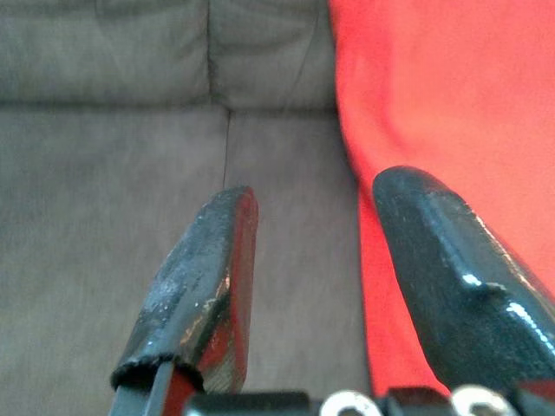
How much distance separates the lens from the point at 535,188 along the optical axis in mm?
297

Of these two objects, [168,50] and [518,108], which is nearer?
[518,108]

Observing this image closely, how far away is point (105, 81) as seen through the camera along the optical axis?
1.512ft

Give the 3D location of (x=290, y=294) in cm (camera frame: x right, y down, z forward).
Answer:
(1.1, 8.7, 34.0)

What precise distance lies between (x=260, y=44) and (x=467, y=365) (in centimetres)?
46.5

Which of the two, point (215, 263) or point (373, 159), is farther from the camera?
point (373, 159)

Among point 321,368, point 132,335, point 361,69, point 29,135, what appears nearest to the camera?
point 132,335

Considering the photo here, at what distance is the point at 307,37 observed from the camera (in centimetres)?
44.9

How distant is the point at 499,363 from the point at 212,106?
1.660ft

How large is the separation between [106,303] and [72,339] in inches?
1.46

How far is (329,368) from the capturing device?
0.302 meters

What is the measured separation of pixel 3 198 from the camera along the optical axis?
0.377 metres

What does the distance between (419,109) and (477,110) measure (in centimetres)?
5.3

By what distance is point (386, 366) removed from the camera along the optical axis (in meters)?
0.281

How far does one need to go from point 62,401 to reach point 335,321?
9.06 inches

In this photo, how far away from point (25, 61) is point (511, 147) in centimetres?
55.5

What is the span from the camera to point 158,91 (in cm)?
48.1

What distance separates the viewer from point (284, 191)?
0.420 meters

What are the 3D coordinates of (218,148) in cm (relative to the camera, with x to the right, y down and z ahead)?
(-8.1, -7.5, 47.4)

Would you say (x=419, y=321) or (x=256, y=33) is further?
(x=256, y=33)

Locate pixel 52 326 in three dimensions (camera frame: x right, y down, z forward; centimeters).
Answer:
(-19.3, 10.5, 30.0)

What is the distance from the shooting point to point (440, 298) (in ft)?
0.208

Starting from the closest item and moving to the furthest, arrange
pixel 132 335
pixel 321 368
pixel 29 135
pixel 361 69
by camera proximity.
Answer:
pixel 132 335 < pixel 321 368 < pixel 361 69 < pixel 29 135
